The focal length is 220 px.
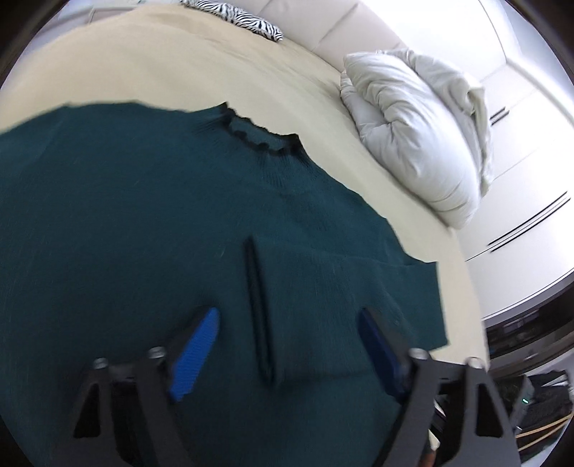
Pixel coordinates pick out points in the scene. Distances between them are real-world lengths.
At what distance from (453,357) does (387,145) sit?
0.542 metres

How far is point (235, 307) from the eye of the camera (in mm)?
138

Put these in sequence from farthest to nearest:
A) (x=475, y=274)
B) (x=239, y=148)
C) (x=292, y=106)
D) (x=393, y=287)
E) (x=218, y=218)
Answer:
(x=475, y=274), (x=292, y=106), (x=393, y=287), (x=239, y=148), (x=218, y=218)

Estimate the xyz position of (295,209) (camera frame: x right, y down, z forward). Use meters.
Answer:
(0.008, -0.039, 0.216)

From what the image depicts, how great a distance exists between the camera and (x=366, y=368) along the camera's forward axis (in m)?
0.175

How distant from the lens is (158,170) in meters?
0.141

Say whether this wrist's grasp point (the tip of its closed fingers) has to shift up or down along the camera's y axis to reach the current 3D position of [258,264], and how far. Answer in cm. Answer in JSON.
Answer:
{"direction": "up", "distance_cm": 2.3}

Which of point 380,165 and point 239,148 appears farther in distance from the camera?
point 380,165

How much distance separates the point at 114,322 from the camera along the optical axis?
8.8 centimetres

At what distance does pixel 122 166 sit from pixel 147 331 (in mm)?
118

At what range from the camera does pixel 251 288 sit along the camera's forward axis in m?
0.152

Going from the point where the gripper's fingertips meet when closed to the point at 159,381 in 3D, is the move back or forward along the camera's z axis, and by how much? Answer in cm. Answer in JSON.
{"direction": "back", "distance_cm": 7.6}

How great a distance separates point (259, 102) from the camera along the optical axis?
0.282 m

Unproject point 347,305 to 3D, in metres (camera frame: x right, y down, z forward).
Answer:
(0.055, 0.051, 0.192)

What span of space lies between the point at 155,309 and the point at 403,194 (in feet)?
1.843

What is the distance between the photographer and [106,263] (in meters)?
0.096

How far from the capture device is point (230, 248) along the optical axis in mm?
154

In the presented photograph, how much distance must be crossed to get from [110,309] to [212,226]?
0.091 meters

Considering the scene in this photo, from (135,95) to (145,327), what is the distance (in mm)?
234

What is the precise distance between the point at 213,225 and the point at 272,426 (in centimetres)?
15.0

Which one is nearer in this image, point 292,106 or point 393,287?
point 393,287

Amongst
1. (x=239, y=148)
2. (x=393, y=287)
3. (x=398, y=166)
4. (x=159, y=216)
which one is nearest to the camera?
(x=159, y=216)

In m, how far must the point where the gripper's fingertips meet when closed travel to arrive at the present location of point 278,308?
0.025

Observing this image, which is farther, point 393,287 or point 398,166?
point 398,166

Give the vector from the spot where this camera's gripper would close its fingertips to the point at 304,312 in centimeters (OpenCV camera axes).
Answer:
(1.3, 1.4, 3.4)

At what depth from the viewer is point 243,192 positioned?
0.185m

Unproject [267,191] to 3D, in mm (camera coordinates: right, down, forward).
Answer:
(-19, -54, 202)
